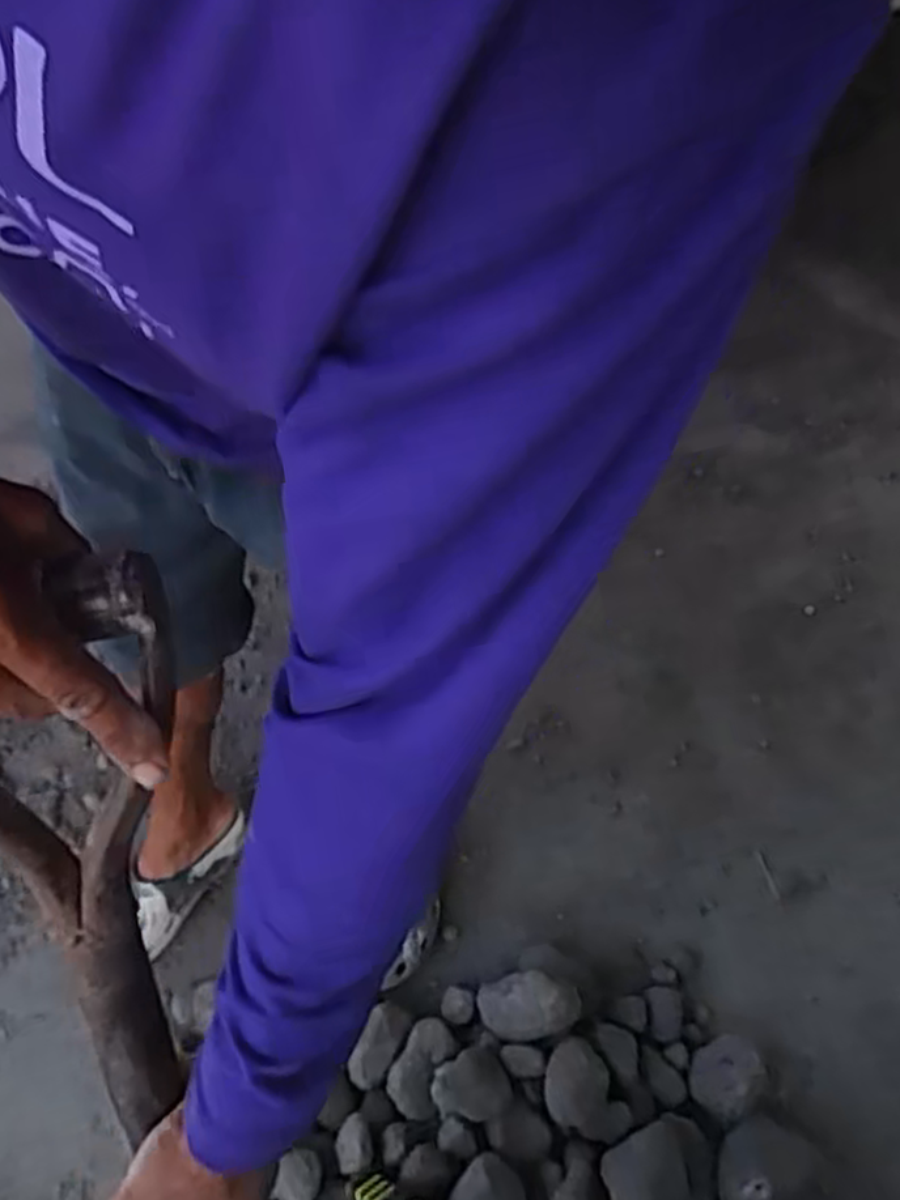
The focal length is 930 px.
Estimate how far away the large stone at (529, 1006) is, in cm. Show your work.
Opposite edges: (476, 1006), (581, 1006)
Actual size ≈ 11.4 cm
Size in pixels = 581 - 476 = 105 px
Depth = focal length * actual size / size in pixels = 930 * 11.4 / 105 = 101.0 cm
